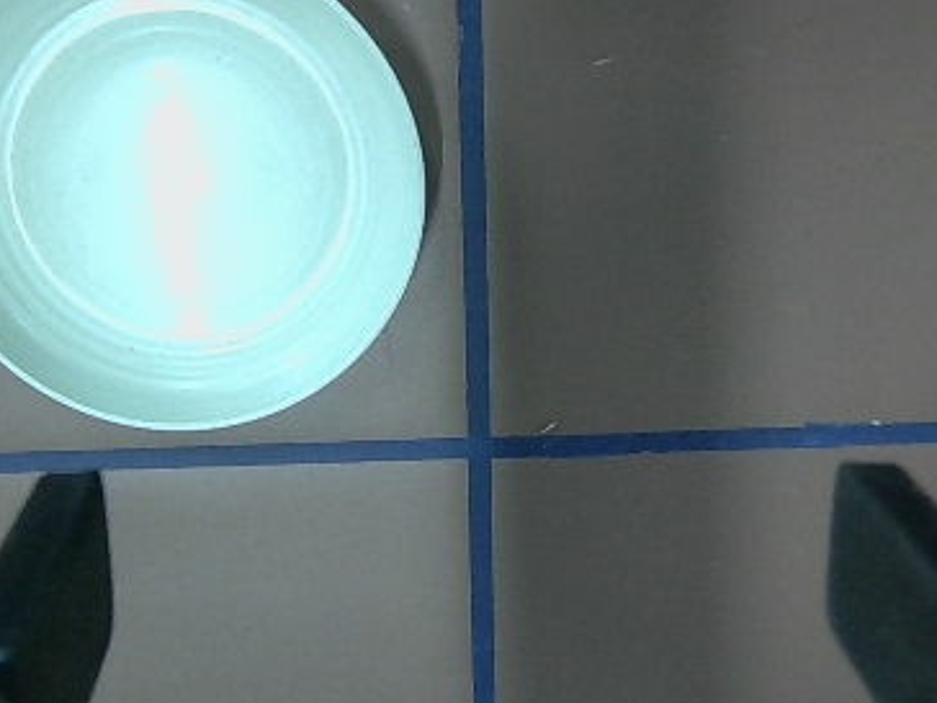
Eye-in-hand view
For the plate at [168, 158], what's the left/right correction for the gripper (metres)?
Maybe 0.103 m left.
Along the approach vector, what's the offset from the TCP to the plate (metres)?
0.319 m forward.
